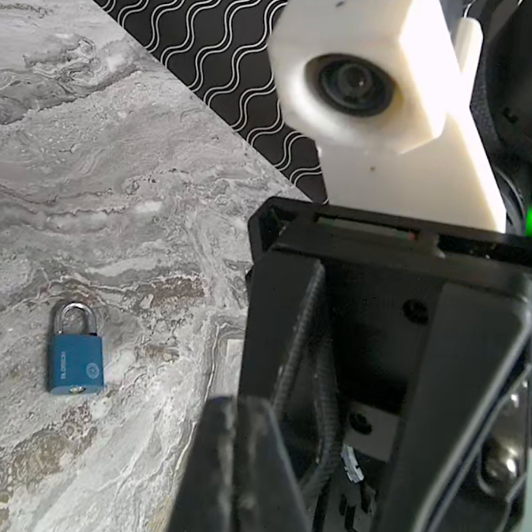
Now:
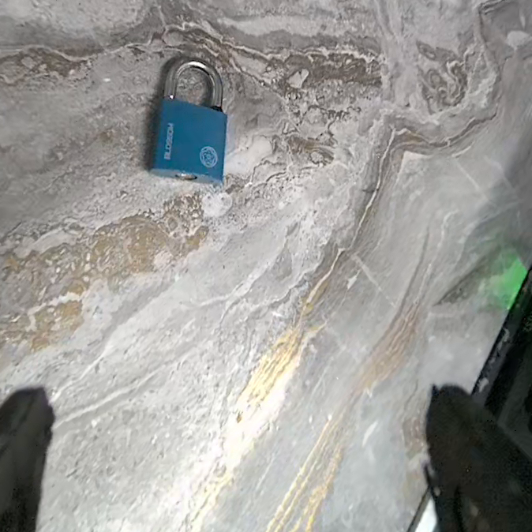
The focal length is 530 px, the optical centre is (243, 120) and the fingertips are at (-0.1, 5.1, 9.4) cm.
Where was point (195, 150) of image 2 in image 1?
[82, 368]
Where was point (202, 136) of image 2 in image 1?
[86, 357]
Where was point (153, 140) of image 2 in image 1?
[49, 367]
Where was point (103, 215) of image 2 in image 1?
[17, 434]
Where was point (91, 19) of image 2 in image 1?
out of view
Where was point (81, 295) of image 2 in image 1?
[7, 503]
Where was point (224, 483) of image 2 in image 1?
out of view
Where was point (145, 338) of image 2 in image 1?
[60, 526]
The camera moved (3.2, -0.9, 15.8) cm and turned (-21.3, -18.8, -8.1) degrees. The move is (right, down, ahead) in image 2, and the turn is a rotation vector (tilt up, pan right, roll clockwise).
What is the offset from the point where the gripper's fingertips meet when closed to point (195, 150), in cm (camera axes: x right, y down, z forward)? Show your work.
Same point in image 1: (82, 368)
Lens distortion: small
Corrected for the turn = (82, 368) rotated by (21.3, 18.8, 8.1) degrees = (252, 138)
Shift in x = 252 - 195 = 57 px
Pixels from centre = 252 - 243 = 9 px
Depth = (focal length * move right - pixels from centre * move ahead) / shift = (530 * 3.2 - 9 * 15.8) / 57 = (1696 - 142.2) / 57 = 1553.8 / 57 = 27.3 cm
Right of the camera = (x - centre x) * depth / focal length = (195 - 243) * 27.3 / 530 = -2.5 cm
Down from the camera = (y - centre y) * depth / focal length = (150 - 120) * 27.3 / 530 = 1.5 cm
Offset = (right, down, depth) - fingertips = (-2.5, 1.5, 27.3) - (-0.1, 5.1, 9.4) = (-2.4, -3.6, 17.9) cm
Between the fingers? no
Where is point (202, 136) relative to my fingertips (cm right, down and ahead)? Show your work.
Same point in image 1: (86, 357)
Lens distortion: small
Corrected for the turn = (86, 357) rotated by (21.3, 18.8, 8.1) degrees = (256, 130)
Shift in x = 256 - 202 = 54 px
Pixels from centre = 256 - 243 = 13 px
Depth = (focal length * move right - pixels from centre * move ahead) / shift = (530 * 3.2 - 13 * 15.8) / 54 = (1696 - 205.4) / 54 = 1490.6 / 54 = 27.6 cm
Right of the camera = (x - centre x) * depth / focal length = (202 - 243) * 27.6 / 530 = -2.1 cm
Down from the camera = (y - centre y) * depth / focal length = (136 - 120) * 27.6 / 530 = 0.8 cm
Offset = (right, down, depth) - fingertips = (-2.1, 0.8, 27.6) - (-0.1, 5.1, 9.4) = (-2.0, -4.3, 18.2) cm
Between the fingers? no
